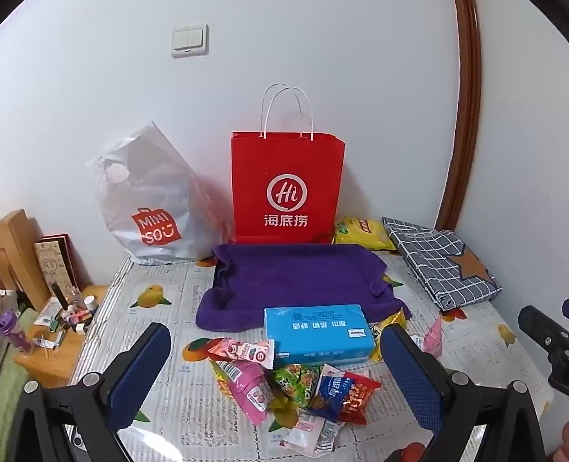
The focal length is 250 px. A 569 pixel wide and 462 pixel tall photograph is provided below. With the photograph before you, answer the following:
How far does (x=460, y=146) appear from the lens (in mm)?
621

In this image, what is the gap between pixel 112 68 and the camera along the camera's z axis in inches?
16.52

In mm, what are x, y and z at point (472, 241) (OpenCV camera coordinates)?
(597, 18, 636)

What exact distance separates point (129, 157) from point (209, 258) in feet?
0.969

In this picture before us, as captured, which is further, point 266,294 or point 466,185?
point 466,185

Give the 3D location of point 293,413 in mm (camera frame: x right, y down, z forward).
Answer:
(13, 235, 264)

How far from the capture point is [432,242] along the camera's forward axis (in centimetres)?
65.9

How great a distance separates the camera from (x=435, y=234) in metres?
0.686

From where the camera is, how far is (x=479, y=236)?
60.5cm

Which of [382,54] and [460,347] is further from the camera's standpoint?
[382,54]

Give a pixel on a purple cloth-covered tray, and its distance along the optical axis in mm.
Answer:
(297, 279), 510 mm

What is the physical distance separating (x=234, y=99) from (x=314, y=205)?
1.032 ft

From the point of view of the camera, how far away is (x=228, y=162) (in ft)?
1.964

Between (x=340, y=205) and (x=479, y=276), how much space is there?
0.444 meters

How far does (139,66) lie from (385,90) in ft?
2.053

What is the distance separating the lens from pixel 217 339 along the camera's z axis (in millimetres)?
368

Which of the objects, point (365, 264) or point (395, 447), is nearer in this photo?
point (395, 447)

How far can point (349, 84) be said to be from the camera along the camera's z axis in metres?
0.546

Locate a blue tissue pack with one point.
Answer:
(317, 333)

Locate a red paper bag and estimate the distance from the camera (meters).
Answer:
[287, 185], 0.515 meters

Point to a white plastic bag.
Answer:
(149, 202)
